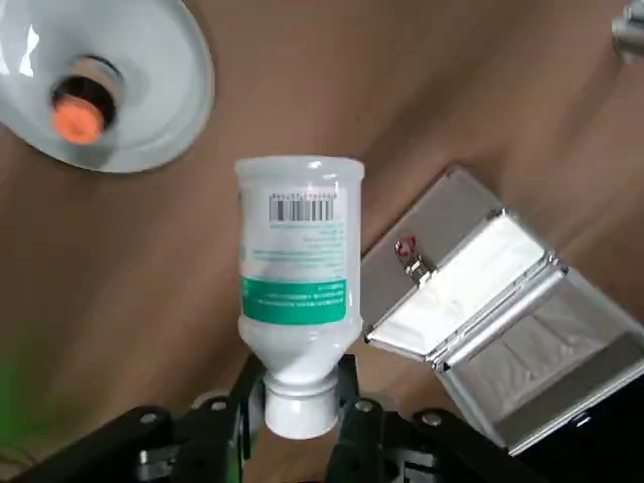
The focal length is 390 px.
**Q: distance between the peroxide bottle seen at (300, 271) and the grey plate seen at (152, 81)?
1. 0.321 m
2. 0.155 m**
1. 0.321 m

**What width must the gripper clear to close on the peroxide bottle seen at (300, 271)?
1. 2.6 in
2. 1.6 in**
2. 1.6 in

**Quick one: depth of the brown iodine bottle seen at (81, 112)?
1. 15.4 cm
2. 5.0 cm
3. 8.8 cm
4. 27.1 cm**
4. 27.1 cm

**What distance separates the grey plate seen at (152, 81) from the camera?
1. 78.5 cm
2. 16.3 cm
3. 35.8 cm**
3. 35.8 cm

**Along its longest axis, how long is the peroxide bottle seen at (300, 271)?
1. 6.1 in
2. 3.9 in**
2. 3.9 in

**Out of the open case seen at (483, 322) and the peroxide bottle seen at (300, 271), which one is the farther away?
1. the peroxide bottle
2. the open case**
2. the open case

